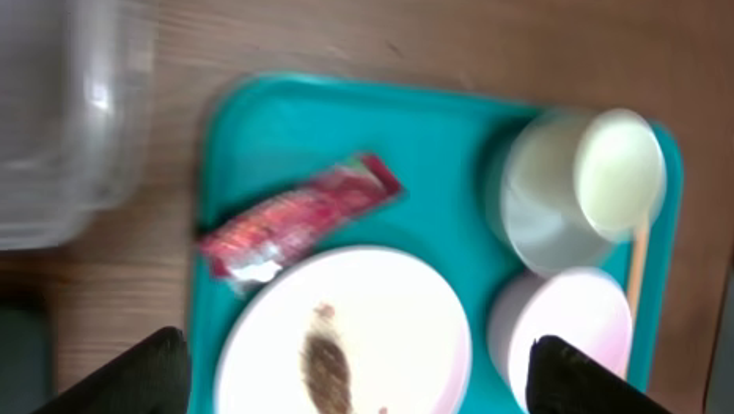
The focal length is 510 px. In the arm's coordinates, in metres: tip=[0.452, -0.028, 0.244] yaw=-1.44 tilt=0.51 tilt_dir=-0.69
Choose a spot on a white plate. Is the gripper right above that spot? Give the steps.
White plate: pixel (400, 321)
Going straight down, the gripper lands at: (214, 183)
Offset right in the image ≈ 0.133 m
Offset up in the image ≈ -0.110 m
Image right, in the arm's axes = (cos(yaw), sin(yaw)) = (cos(-1.44), sin(-1.44)) = (0.130, -0.991)
Image up, in the arm's axes = (-sin(yaw), cos(yaw)) = (0.991, 0.130)
Move = offset right × image right + offset up × image up = 0.133 × (0.130, -0.991) + (-0.110) × (0.991, 0.130) = (-0.092, -0.146) m
Target = tip + move = (0.452, -0.028) + (-0.092, -0.146) = (0.360, -0.174) m
Length of the move = √((-0.092)² + (-0.146)²) = 0.173 m
Lined up (within 0.02 m)? 0.173 ≥ 0.02, so no
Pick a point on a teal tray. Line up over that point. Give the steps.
Teal tray: pixel (294, 121)
Going straight down, the gripper lands at: (214, 183)
Offset right in the image ≈ 0.053 m
Offset up in the image ≈ 0.037 m
Image right, in the arm's axes = (cos(yaw), sin(yaw)) = (cos(-1.44), sin(-1.44)) = (0.130, -0.991)
Image up, in the arm's axes = (-sin(yaw), cos(yaw)) = (0.991, 0.130)
Move = offset right × image right + offset up × image up = 0.053 × (0.130, -0.991) + 0.037 × (0.991, 0.130) = (0.044, -0.048) m
Target = tip + move = (0.452, -0.028) + (0.044, -0.048) = (0.496, -0.076) m
Length of the move = √(0.044² + (-0.048)²) = 0.065 m
Already lined up (within 0.02 m)? 0.065 ≥ 0.02, so no
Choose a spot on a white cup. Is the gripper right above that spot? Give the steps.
White cup: pixel (588, 172)
Going straight down, the gripper lands at: (214, 183)
Offset right in the image ≈ 0.218 m
Offset up in the image ≈ 0.010 m
Image right, in the arm's axes = (cos(yaw), sin(yaw)) = (cos(-1.44), sin(-1.44)) = (0.130, -0.991)
Image up, in the arm's axes = (-sin(yaw), cos(yaw)) = (0.991, 0.130)
Move = offset right × image right + offset up × image up = 0.218 × (0.130, -0.991) + 0.010 × (0.991, 0.130) = (0.038, -0.215) m
Target = tip + move = (0.452, -0.028) + (0.038, -0.215) = (0.490, -0.243) m
Length of the move = √(0.038² + (-0.215)²) = 0.218 m
Lined up (within 0.02 m)? 0.218 ≥ 0.02, so no
